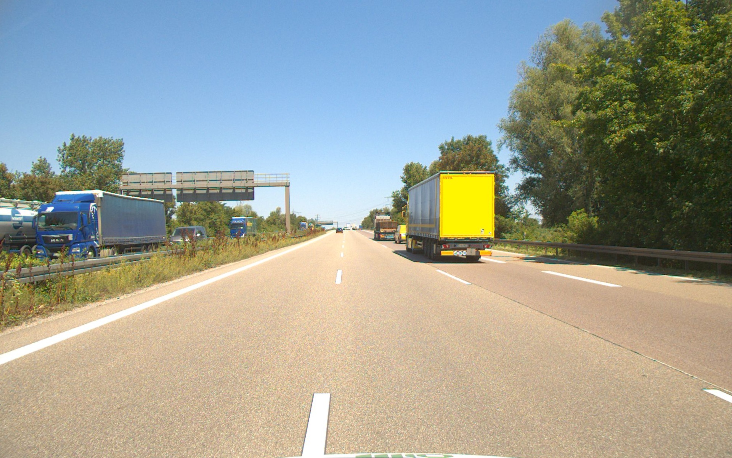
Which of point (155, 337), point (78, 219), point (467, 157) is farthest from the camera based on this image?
point (467, 157)

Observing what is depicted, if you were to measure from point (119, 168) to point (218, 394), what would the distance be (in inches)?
2944

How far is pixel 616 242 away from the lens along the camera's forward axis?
105ft

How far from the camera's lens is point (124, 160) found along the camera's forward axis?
7660cm

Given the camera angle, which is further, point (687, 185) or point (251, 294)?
point (687, 185)

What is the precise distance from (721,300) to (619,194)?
17064 mm

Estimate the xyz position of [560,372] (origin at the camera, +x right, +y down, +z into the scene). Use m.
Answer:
(2.04, 1.52, 6.67)

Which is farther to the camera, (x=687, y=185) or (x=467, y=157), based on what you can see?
(x=467, y=157)

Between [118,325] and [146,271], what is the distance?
30.2ft

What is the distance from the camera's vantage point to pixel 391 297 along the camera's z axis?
46.5ft

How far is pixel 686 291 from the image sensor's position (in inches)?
595

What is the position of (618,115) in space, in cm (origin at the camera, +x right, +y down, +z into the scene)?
(1070, -453, 2672)

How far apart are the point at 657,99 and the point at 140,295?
25272 mm

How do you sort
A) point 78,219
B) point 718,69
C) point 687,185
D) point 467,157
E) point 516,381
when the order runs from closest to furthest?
1. point 516,381
2. point 718,69
3. point 687,185
4. point 78,219
5. point 467,157

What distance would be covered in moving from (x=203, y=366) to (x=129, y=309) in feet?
19.3

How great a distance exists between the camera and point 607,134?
91.7ft

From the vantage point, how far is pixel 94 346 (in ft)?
26.7

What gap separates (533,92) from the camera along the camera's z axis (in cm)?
6132

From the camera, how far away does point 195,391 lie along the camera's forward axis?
233 inches

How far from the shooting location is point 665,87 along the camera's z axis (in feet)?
88.4

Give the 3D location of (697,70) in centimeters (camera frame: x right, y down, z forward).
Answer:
(1189, -536, 2244)

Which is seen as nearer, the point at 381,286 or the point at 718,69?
the point at 381,286

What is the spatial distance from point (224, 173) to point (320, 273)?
188ft
